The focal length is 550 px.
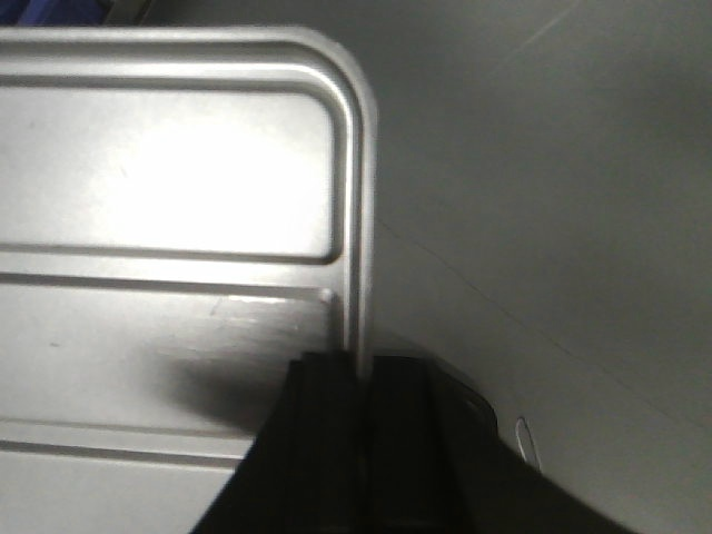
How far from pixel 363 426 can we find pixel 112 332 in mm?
57

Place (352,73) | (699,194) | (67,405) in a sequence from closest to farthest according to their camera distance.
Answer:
(352,73), (67,405), (699,194)

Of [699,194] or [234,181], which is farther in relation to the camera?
[699,194]

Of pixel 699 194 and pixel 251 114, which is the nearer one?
pixel 251 114

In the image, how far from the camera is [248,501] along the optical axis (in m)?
0.069

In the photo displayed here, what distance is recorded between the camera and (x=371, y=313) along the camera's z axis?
11.4 cm

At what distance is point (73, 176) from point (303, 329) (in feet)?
0.188

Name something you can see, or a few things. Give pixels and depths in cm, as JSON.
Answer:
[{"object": "tray", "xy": [167, 223], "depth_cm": 11.5}]

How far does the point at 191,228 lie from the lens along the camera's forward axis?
115 millimetres

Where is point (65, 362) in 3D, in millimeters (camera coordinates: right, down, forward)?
(-62, 25, 120)

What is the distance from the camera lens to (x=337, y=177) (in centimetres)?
11.0

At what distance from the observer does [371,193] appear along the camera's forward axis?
10.8 centimetres

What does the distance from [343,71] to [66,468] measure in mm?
112

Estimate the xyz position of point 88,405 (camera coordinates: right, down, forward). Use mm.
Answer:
(-59, 35, 123)

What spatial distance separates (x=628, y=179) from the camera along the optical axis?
3.021 feet

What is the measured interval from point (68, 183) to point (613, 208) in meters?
0.942

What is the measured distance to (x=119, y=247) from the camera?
118 millimetres

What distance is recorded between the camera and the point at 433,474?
81mm
